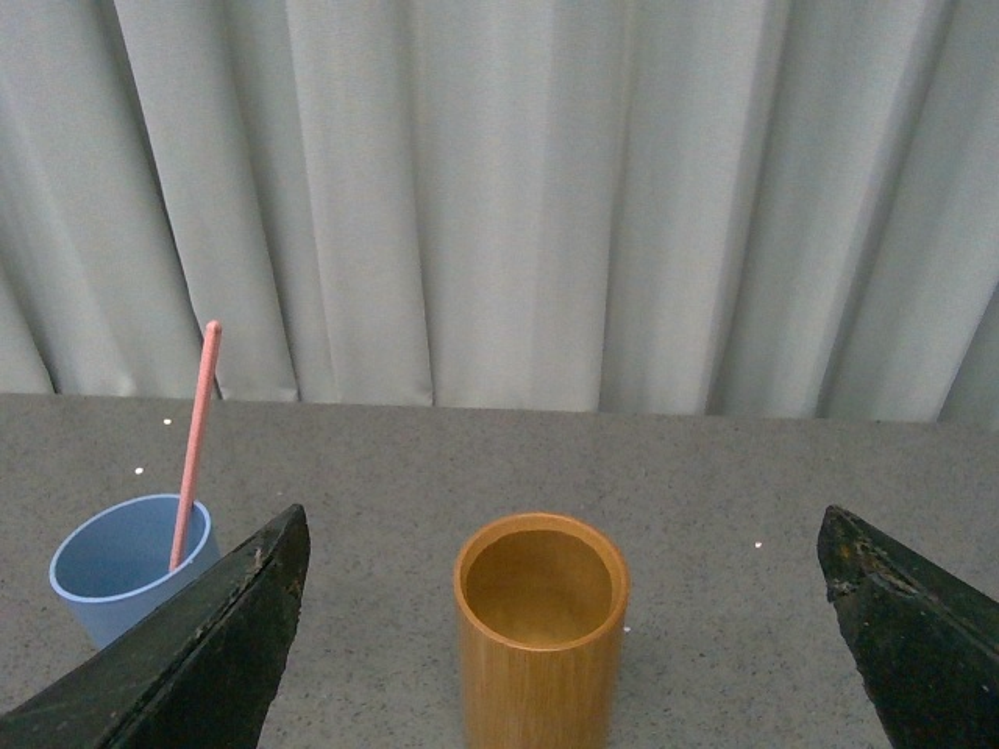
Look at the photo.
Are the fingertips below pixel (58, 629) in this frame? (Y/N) N.
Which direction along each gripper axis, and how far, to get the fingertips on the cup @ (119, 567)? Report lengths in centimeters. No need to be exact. Go 24 centimeters to the left, 21 centimeters down and 19 centimeters forward.
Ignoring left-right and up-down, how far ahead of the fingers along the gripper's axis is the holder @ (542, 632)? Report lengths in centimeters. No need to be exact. Around 15 centimeters to go.
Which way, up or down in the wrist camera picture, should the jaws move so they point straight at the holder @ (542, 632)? Needs to go down.
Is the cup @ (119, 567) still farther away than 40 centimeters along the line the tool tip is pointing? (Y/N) N
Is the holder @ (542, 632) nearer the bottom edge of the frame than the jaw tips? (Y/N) Y.
